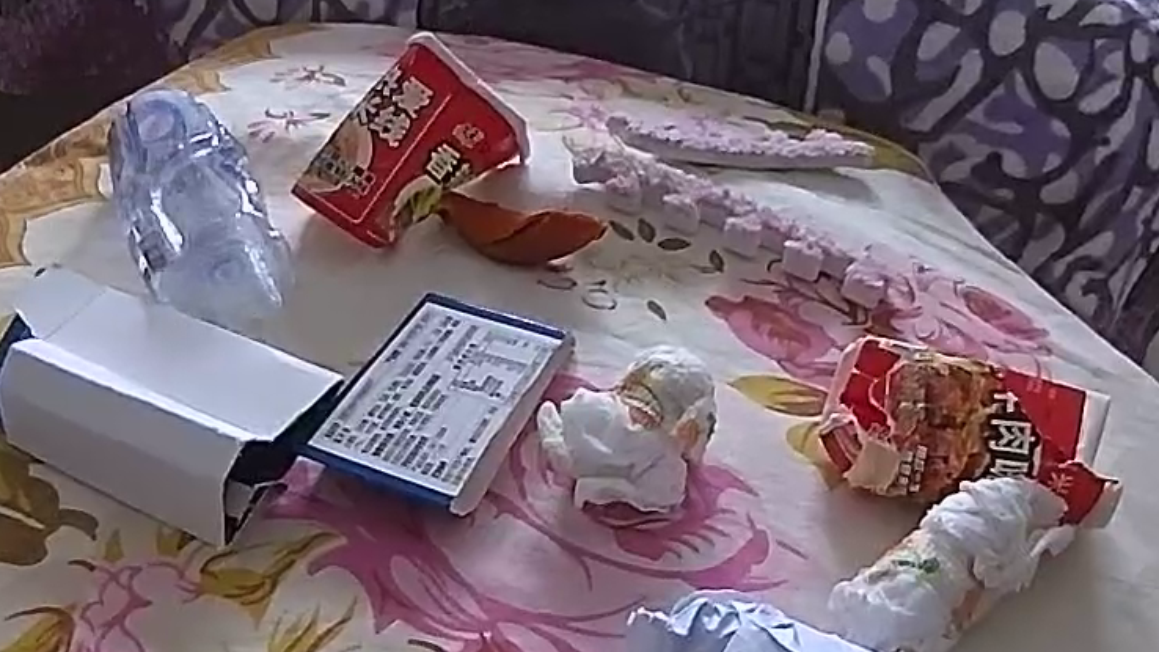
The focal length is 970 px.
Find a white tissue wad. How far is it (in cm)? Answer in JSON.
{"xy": [630, 426], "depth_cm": 29.4}
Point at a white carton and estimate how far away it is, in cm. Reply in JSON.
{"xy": [159, 418], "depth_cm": 27.8}
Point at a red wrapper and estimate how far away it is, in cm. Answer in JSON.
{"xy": [958, 426], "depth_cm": 29.3}
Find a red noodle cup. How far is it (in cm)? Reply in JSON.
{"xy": [401, 146], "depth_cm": 39.3}
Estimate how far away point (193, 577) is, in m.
0.277
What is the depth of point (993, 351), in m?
0.385
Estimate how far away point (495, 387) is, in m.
0.321
